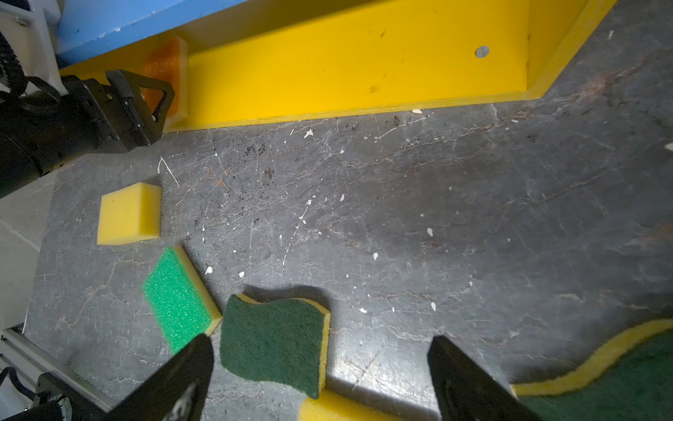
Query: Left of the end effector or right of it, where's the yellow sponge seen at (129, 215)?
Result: left
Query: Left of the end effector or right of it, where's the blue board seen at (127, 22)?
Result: left
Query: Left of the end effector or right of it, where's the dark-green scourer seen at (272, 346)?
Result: left
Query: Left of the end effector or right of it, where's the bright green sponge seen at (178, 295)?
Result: left
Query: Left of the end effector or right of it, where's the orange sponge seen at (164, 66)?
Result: left
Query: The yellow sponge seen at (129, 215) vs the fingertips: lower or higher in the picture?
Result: higher
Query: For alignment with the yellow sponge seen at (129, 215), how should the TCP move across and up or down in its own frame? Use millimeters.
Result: left: 263 / down: 65
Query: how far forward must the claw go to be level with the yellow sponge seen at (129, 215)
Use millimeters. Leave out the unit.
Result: 231
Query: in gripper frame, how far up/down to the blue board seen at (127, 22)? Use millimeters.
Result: up: 124
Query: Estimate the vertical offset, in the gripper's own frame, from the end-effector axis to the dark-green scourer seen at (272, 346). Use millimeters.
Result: down: 116
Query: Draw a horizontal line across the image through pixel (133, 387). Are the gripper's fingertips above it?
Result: yes
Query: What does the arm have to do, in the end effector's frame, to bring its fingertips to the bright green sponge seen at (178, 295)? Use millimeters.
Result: left: 168 / down: 123 / forward: 149
